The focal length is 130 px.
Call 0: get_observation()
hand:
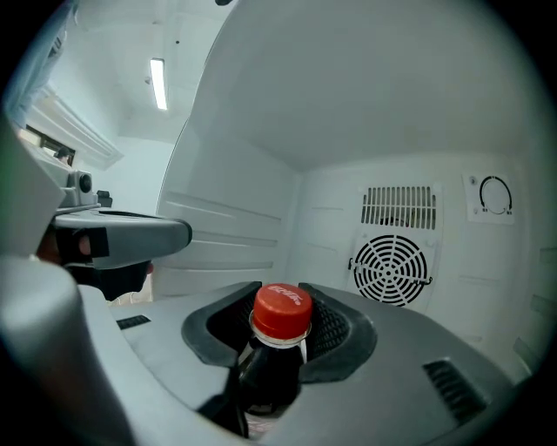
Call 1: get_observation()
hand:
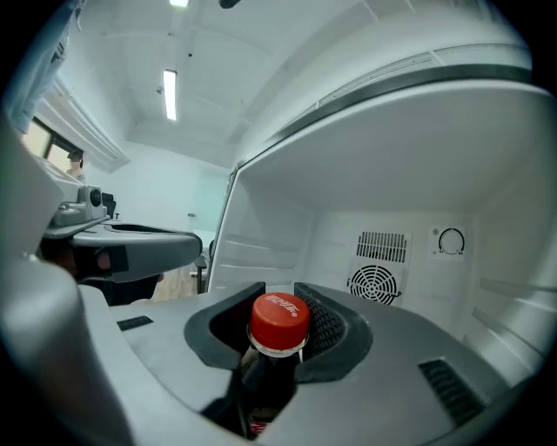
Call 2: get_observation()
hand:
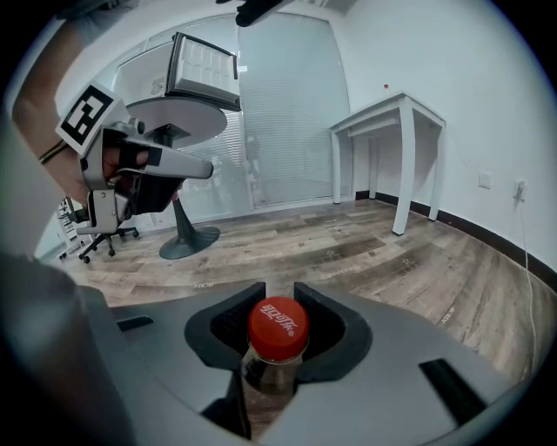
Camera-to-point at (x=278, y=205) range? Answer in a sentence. It's roughly 1.236 meters from the lens.
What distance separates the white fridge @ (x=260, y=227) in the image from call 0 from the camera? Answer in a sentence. I'd estimate 0.224 meters.
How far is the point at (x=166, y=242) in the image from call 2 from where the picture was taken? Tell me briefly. 0.758 meters, roughly.
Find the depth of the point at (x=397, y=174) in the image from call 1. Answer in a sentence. The depth is 0.107 meters.
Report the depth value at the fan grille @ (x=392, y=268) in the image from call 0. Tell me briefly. Close to 0.117 meters.
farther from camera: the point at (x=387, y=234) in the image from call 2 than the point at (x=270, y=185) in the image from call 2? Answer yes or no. no
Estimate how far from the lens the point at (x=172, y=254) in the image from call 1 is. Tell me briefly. Looks like 0.082 meters.
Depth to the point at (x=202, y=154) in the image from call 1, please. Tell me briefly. Looks like 3.132 meters.
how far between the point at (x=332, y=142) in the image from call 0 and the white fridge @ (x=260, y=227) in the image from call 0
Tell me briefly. Around 0.166 meters, point to point.
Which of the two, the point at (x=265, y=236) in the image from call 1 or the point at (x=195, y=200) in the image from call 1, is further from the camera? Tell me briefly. Probably the point at (x=195, y=200) in the image from call 1.
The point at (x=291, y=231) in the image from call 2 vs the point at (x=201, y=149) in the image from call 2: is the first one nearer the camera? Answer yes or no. yes
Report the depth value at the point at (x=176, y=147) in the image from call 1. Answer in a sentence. That's 2.719 meters.
